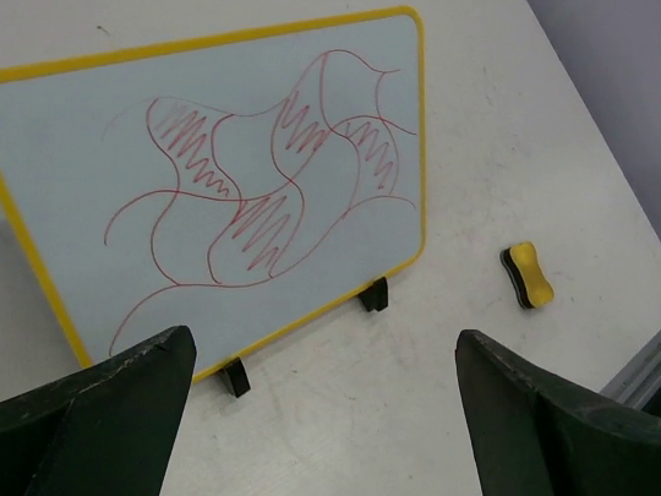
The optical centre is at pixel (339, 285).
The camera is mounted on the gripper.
Can you work out the 3D position of the yellow eraser relative to the camera? Please use x right, y down, z forward and give the numbers in centimetres.
(21.3, 0.8, 52.0)
